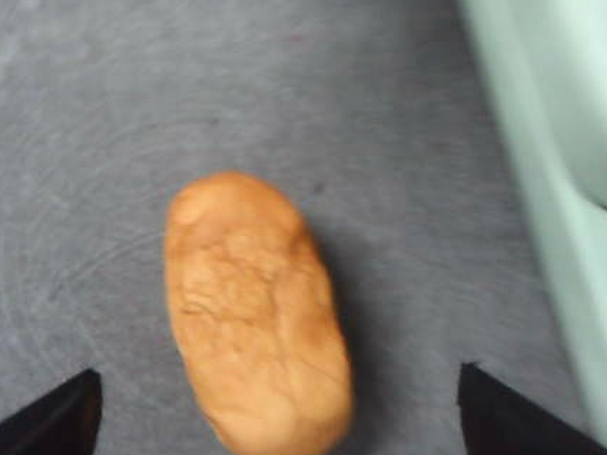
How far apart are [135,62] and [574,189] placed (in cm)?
17.3

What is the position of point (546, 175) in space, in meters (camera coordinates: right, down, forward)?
(0.073, -0.016, 0.197)

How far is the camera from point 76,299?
231mm

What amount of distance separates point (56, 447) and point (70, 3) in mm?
223

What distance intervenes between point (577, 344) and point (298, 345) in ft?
0.27

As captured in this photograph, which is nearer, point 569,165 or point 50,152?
point 569,165

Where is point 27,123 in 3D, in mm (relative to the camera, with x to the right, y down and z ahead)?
(-109, -41, 253)

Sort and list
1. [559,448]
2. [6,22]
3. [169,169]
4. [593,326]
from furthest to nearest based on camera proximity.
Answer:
[6,22] > [169,169] > [593,326] > [559,448]

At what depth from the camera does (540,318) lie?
0.762 ft

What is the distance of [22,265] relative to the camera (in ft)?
0.77

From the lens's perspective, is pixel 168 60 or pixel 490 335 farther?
pixel 168 60

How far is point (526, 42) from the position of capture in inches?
7.76

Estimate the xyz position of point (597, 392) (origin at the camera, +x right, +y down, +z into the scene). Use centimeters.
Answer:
(8.3, 4.7, 18.6)

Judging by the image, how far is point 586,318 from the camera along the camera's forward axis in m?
0.19

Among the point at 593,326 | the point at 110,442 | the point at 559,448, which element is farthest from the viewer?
the point at 110,442

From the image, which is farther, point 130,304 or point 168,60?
point 168,60

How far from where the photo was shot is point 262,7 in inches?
10.72

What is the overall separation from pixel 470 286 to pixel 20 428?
0.572ft

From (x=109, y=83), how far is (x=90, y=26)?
0.03 meters

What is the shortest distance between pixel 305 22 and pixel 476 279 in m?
0.13

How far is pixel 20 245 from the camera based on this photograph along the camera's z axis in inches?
9.32

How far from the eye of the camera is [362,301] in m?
0.23

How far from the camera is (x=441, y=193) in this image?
247mm
